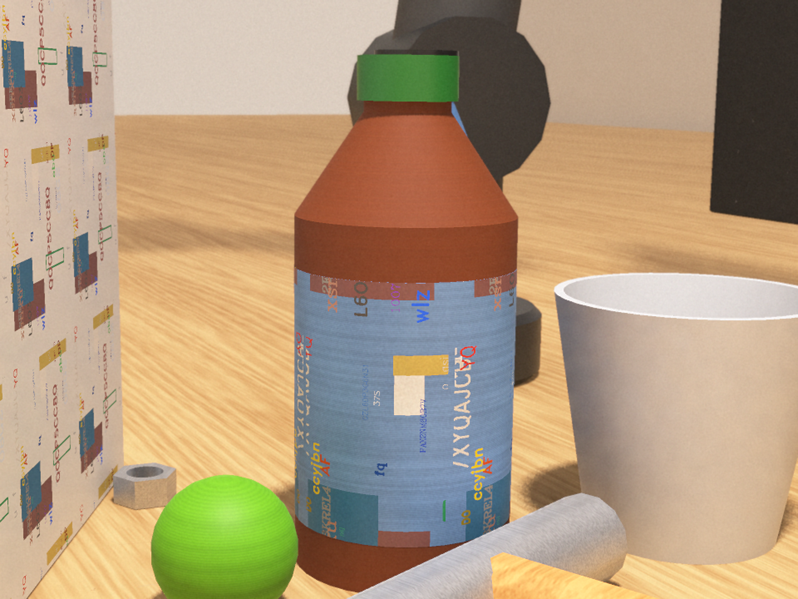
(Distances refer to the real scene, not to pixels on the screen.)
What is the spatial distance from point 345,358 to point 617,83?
395.5 cm

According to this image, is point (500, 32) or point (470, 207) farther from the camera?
point (500, 32)

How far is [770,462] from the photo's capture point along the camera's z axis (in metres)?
0.380

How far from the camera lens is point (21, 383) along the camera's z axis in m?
0.345

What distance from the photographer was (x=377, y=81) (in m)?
0.354

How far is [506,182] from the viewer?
1.823 m

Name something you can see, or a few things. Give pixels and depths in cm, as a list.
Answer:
- nut [145, 486]: 42.8 cm
- ball [224, 542]: 32.1 cm

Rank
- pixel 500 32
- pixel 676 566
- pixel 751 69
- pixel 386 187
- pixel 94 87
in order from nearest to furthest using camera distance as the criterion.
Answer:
pixel 386 187 < pixel 676 566 < pixel 94 87 < pixel 500 32 < pixel 751 69

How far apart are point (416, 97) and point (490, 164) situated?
0.233 metres

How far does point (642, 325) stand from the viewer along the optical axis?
0.366m

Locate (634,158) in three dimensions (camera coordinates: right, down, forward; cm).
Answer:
(46.1, -27.5, 243.7)

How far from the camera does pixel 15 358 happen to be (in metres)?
0.340

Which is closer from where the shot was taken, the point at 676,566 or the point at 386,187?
the point at 386,187

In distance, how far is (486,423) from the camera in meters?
0.360

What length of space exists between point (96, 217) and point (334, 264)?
11.3 cm

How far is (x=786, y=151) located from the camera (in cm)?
59.4

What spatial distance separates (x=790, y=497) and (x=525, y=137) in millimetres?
216

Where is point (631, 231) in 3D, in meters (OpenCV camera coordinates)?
(0.232, -0.068, 1.243)
